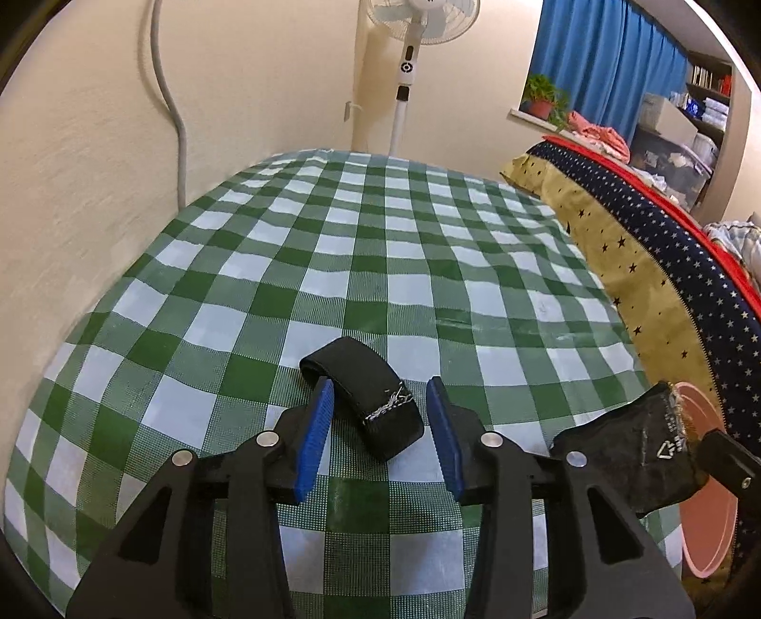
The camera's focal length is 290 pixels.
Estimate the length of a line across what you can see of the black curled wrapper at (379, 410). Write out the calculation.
True span ≈ 6.1 cm
Edges: (324, 346), (410, 445)
Span in the image = √((410 − 324)² + (445 − 346)²) = 131 px
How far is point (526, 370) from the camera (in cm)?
17.2
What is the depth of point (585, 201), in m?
0.557
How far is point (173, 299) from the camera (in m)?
0.153
